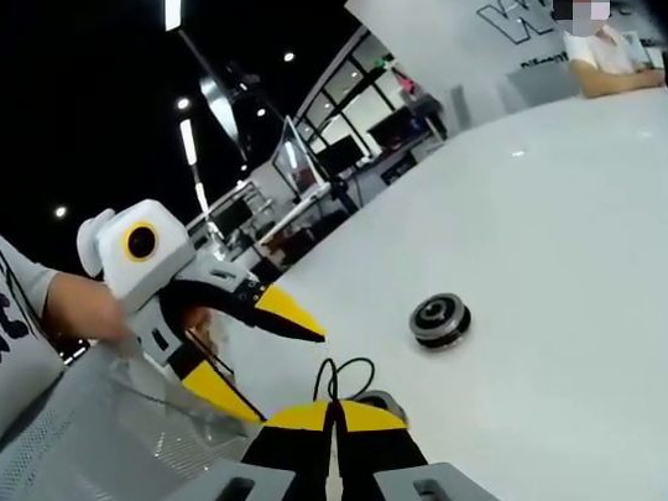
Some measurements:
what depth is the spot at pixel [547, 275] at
14.4 cm
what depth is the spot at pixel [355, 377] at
18.6 cm
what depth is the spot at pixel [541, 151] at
32.1 cm
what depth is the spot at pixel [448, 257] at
25.3 cm
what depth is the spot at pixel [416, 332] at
16.5 cm
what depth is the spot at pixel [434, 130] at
221.0 cm
